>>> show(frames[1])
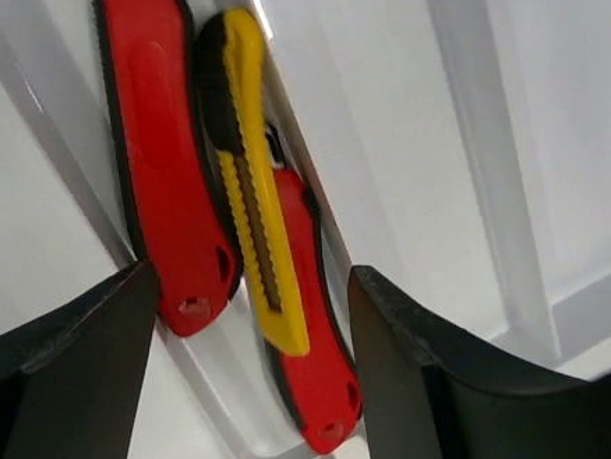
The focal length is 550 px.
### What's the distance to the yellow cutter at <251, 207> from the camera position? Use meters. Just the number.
0.200

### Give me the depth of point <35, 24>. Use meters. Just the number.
0.178

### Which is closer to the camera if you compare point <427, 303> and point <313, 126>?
point <313, 126>

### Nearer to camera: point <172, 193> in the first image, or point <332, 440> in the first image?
point <172, 193> in the first image

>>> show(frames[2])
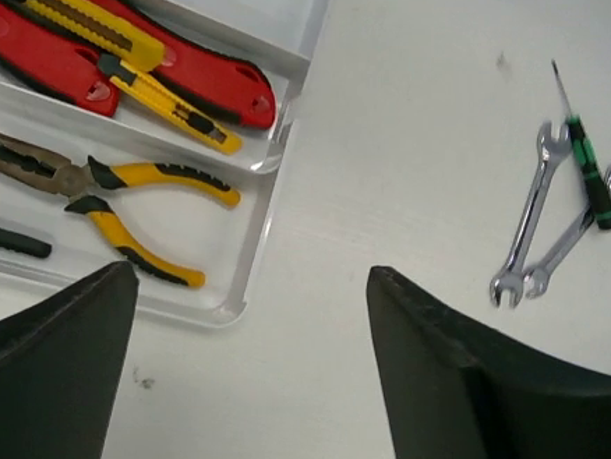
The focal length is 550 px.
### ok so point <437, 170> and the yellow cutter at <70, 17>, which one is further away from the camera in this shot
point <437, 170>

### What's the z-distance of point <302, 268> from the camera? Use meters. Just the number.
0.379

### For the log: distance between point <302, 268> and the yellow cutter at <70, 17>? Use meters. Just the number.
0.213

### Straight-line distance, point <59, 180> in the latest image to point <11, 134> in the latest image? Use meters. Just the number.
0.043

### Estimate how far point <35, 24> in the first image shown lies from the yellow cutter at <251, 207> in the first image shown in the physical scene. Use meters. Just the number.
0.098

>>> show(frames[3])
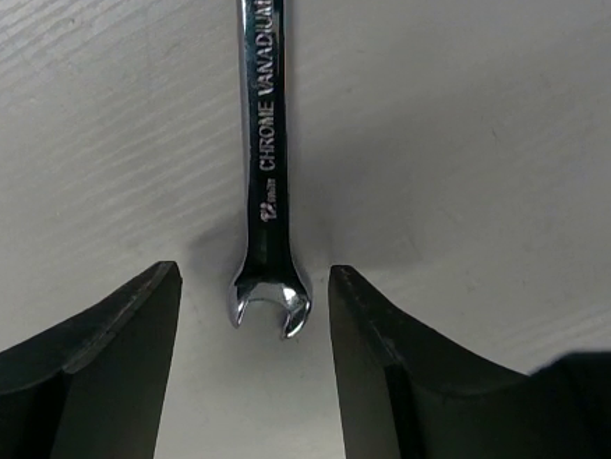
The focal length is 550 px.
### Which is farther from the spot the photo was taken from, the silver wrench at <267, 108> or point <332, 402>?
point <332, 402>

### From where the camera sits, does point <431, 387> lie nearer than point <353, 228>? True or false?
True

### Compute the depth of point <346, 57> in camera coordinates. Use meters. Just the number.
0.130

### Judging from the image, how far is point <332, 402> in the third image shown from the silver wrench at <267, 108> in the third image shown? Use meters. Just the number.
0.098

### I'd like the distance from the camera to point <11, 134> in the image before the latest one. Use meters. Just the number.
0.306

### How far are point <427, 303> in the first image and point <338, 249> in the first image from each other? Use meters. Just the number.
0.078

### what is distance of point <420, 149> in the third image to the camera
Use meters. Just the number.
0.140

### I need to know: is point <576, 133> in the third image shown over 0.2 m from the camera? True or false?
False

